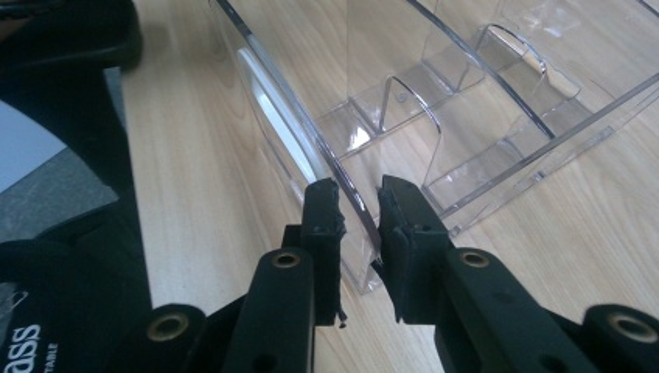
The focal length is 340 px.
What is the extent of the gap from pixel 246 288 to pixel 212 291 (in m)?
0.024

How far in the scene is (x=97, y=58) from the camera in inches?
11.63

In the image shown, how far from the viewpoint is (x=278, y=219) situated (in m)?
0.250

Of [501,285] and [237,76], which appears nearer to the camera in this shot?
[501,285]

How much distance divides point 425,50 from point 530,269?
0.691ft

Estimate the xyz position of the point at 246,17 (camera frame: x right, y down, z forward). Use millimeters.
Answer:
(-86, -176, 352)

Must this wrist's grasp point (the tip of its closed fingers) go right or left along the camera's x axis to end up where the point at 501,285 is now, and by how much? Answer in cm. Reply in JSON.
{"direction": "right", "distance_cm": 2.3}

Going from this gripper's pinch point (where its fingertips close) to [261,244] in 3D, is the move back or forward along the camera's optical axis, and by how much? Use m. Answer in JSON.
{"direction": "forward", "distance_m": 0.130}

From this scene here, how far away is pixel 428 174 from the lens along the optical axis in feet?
0.844

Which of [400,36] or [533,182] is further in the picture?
[400,36]

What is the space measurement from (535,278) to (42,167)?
4.293ft

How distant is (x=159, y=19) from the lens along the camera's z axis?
36.2cm

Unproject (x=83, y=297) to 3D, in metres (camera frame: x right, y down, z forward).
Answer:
(-0.211, 0.096, 0.288)

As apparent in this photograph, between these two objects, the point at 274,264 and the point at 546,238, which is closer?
the point at 274,264

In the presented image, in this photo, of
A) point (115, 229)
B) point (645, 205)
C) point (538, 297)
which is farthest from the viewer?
point (115, 229)

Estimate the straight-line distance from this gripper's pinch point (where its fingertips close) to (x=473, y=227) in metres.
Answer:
0.156

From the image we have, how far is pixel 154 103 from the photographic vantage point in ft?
1.018

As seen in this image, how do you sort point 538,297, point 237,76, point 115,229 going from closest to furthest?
point 538,297 → point 237,76 → point 115,229

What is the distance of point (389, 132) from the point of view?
27.7 cm

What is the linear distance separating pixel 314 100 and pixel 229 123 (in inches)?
3.03

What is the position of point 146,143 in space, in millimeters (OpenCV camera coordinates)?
(-157, -36, 290)

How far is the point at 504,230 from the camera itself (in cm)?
23.3

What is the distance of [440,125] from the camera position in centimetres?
27.7

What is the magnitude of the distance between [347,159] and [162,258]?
0.156 m

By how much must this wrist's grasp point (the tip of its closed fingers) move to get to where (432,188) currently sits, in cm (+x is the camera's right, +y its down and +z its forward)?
(6.9, -0.4, 14.0)

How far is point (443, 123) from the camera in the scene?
0.909 ft

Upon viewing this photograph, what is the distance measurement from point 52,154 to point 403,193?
129.7cm
